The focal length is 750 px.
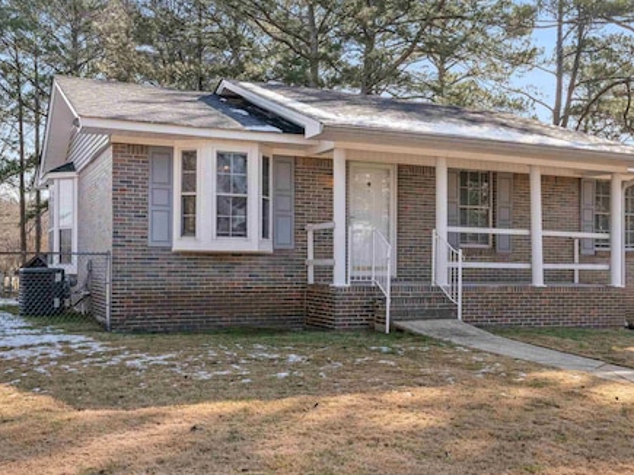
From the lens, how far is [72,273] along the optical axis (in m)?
14.1

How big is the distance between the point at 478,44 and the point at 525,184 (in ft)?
34.7

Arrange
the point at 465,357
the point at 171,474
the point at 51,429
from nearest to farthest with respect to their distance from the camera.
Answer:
the point at 171,474, the point at 51,429, the point at 465,357

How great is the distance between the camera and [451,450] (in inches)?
192

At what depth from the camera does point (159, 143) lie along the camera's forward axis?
1092cm

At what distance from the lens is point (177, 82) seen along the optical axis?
25065 millimetres

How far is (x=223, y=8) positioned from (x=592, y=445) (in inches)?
813

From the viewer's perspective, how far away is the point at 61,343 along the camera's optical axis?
30.2 ft

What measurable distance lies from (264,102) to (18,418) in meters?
7.70

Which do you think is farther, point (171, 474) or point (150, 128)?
point (150, 128)

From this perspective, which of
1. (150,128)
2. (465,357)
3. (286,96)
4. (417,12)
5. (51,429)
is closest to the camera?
(51,429)

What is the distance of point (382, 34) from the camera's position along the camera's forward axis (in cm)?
2344

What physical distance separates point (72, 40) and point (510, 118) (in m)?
19.9

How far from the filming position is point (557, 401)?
20.8 ft

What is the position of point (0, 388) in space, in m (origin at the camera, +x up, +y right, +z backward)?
(-1.31, -2.75, -6.78)

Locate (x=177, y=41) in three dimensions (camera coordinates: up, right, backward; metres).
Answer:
(6.44, -4.58, -24.84)

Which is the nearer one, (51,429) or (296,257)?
(51,429)

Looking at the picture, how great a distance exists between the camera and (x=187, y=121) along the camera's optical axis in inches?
422

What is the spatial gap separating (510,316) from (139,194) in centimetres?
600

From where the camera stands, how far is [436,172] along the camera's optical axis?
1188 cm

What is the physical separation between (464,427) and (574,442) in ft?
2.55

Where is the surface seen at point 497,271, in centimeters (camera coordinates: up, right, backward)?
(-62, 328, -1347)

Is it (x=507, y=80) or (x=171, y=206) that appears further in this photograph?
(x=507, y=80)
